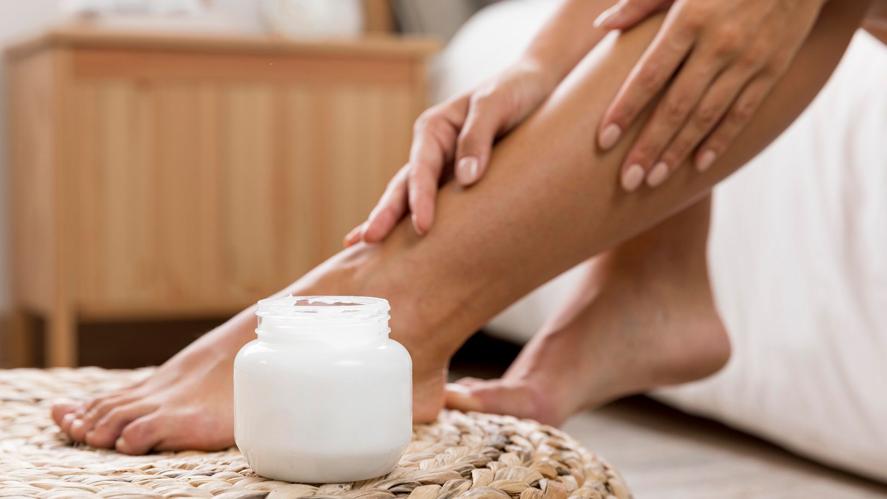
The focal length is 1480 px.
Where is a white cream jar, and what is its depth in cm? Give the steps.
Location: (323, 391)
Edges: (318, 481), (328, 296)
Apparent size = √((328 - 318)² + (481 - 296)²) = 185 px
Actual size ≈ 7.8 cm
Distance = focal length · actual size / apparent size = 1480 · 7.8 / 185 = 62.4 cm
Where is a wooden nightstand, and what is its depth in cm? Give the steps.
Location: (191, 168)
Edges: (13, 225), (425, 90)
Apparent size = √((425 - 13)² + (225 - 90)²) = 434 px
Actual size ≈ 45.7 cm
Distance = focal length · actual size / apparent size = 1480 · 45.7 / 434 = 155.8 cm
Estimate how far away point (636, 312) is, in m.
0.937
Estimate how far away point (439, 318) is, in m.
0.798
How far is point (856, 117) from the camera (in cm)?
104.8
